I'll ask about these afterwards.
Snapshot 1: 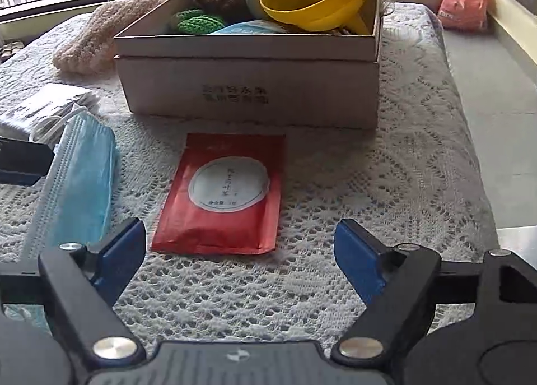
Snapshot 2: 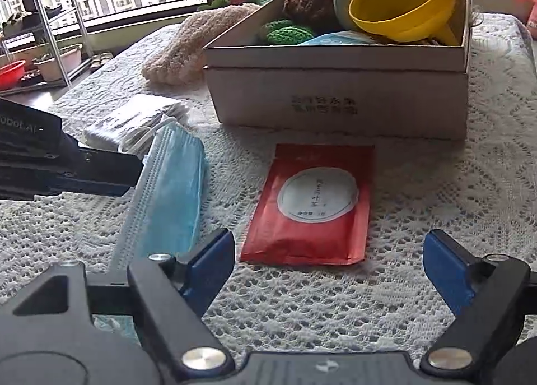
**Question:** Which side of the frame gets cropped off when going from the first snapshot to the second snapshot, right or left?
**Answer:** Right

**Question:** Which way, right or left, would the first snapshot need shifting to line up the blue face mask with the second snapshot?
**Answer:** Right

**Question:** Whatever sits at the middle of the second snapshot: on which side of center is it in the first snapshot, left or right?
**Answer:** Left

